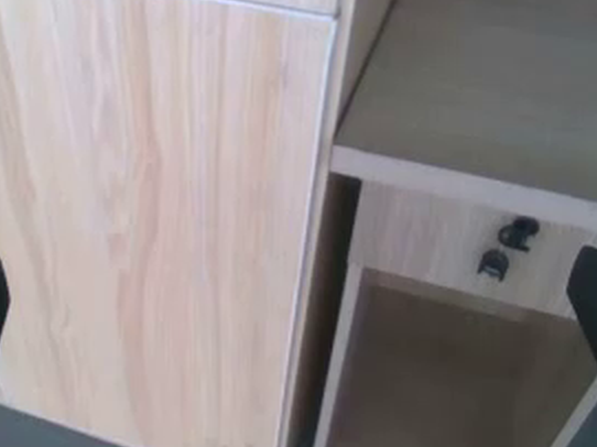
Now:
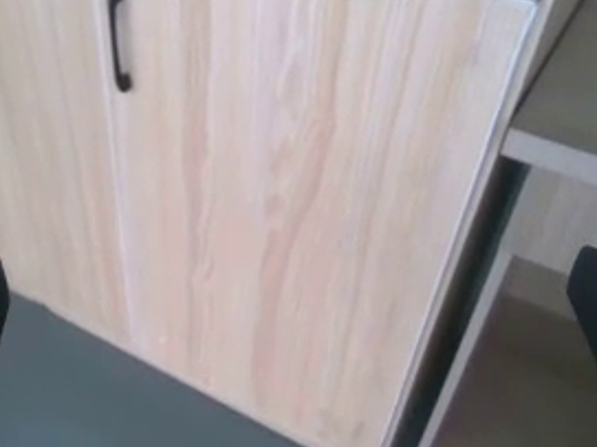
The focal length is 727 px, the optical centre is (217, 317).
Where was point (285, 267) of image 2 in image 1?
[142, 305]
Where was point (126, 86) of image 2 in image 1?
out of view
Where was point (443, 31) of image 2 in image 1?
[249, 55]
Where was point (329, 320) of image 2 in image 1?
[197, 351]
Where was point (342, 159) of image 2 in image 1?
[176, 192]
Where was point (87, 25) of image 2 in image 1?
out of view
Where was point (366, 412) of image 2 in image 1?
[252, 435]
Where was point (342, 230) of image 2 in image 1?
[191, 262]
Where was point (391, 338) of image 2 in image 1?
[260, 361]
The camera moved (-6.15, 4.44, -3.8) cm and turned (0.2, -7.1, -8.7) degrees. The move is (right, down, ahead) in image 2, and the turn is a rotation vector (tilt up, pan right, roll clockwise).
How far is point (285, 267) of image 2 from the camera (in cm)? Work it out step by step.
Match in image 1: (142, 305)
Lens distortion: small
Corrected for the turn = (142, 305) rotated by (-0.2, 7.1, 8.7) degrees = (234, 303)
Shift in x = 234 - 285 = -51 px
Pixels from centre = 234 - 217 = 17 px
Depth = (focal length · move right - pixels from centre · move ahead) / shift = (727 · (-6.15) - 17 · (-3.8)) / (-51) = (-4471.05 - (-64.6)) / (-51) = -4406.45 / (-51) = 86.4 cm
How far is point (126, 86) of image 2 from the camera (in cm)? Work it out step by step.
Match in image 1: out of view, so can't triangulate
Depth by eye ≈ 80.9 cm
